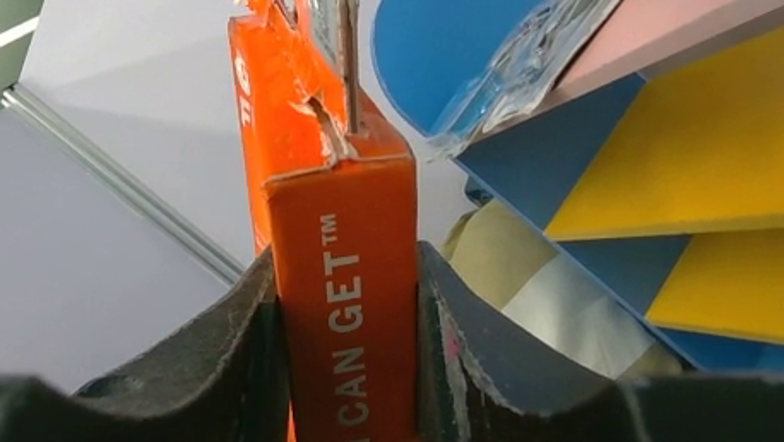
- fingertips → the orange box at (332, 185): 48 mm
